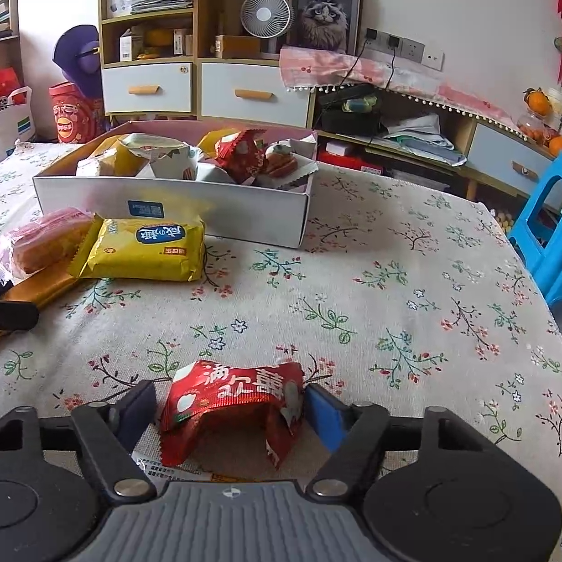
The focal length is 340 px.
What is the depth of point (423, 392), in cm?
16.6
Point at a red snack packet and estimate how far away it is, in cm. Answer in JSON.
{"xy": [231, 400], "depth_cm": 11.5}
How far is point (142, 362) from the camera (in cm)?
17.5
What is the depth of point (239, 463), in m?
0.138
